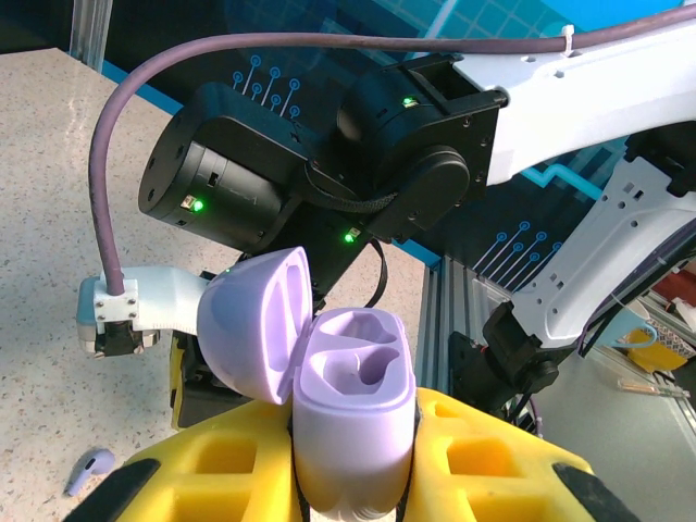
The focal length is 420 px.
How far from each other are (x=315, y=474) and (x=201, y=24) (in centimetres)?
78.1

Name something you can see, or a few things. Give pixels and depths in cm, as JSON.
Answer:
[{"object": "open case", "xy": [356, 381], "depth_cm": 7.7}]

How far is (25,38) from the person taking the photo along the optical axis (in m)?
0.623

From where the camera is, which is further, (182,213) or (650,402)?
(650,402)

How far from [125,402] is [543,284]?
39.4 cm

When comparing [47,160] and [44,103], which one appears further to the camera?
[44,103]

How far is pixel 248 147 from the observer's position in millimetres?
189

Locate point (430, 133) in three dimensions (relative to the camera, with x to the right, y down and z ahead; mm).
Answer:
(38, -58, 194)

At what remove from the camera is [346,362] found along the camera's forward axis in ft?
0.255

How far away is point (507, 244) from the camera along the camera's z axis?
2.508 feet

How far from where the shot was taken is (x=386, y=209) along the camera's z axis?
0.204m

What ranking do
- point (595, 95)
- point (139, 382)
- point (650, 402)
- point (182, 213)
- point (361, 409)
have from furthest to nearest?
point (650, 402) → point (139, 382) → point (595, 95) → point (182, 213) → point (361, 409)

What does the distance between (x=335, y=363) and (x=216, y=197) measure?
137mm

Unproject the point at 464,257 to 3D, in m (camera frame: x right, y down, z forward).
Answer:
(0.219, -0.006, 0.795)

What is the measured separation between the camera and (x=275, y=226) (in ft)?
0.699

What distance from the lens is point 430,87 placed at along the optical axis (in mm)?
215

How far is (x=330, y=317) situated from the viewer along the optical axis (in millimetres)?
92

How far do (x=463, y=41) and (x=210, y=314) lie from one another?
8.78 inches
